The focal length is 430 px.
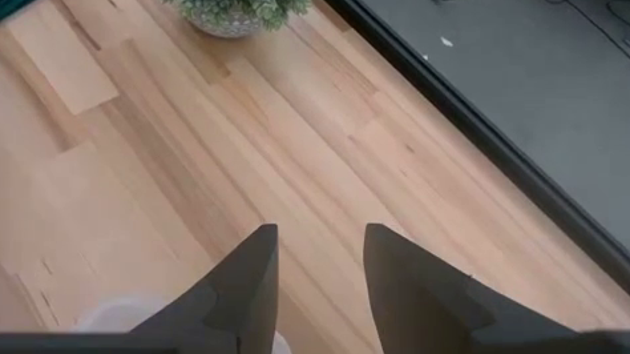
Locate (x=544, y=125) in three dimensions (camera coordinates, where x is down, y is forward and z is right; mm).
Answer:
(-208, 1800, 925)

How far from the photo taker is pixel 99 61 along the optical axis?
1.192ft

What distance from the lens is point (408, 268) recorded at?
0.266ft

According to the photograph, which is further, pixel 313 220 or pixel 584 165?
pixel 584 165

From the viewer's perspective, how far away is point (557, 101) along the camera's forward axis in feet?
6.202

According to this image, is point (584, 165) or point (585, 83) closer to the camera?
point (584, 165)

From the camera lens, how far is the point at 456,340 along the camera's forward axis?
0.064 m

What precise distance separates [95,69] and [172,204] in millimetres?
143

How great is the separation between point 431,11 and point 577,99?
0.740 m

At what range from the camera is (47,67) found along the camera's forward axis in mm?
347

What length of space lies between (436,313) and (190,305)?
38 millimetres

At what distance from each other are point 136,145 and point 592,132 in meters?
2.010

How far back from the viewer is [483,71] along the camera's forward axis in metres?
1.846

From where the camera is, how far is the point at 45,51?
353 mm

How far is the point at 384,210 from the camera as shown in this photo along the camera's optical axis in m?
0.379

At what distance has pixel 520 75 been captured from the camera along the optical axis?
1904 millimetres

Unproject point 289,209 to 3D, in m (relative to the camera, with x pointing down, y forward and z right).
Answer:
(0.026, 0.352, -0.022)

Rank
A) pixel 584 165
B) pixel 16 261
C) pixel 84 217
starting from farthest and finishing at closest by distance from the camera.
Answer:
1. pixel 584 165
2. pixel 84 217
3. pixel 16 261

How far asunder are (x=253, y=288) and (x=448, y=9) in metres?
2.152

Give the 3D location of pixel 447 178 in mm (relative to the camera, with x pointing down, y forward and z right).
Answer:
(2, 416, 124)

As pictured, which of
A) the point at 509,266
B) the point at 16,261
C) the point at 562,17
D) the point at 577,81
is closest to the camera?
the point at 16,261

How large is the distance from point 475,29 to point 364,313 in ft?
6.317

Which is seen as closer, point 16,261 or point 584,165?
point 16,261
